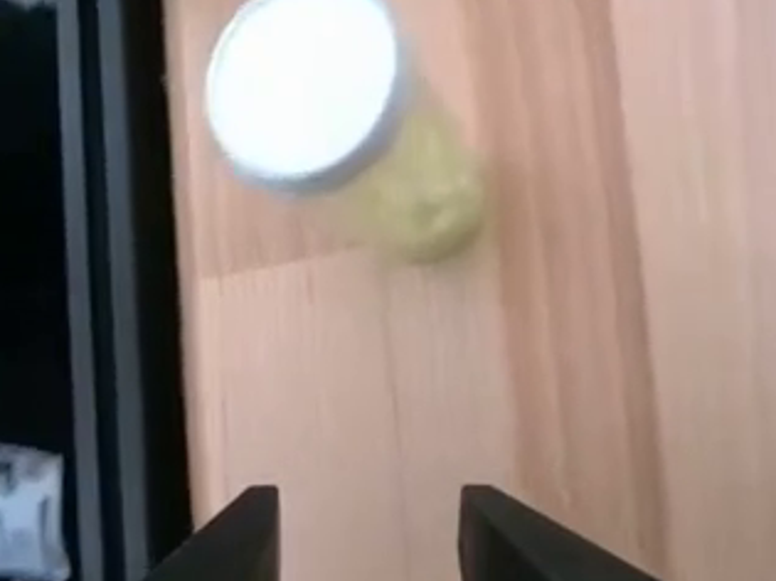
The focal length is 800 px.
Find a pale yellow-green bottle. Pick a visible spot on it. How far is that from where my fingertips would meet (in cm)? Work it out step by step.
Where the fingertips would meet: pixel (386, 518), depth ~ 10.9 cm
Pale yellow-green bottle: pixel (331, 124), depth ~ 9.7 cm
Ahead = object depth - fingertip depth = 9.7 - 10.9 = -1.2 cm
Right of the fingertips ~ -0.8 cm
Down from the fingertips ~ -5.0 cm
Distance = sqrt(ahead**2 + right**2 + down**2) = sqrt((-1.2)**2 + (-0.8)**2 + (-5.0)**2) = 5.2 cm
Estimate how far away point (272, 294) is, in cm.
17.1
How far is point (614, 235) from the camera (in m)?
0.141
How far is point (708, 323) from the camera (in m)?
0.134
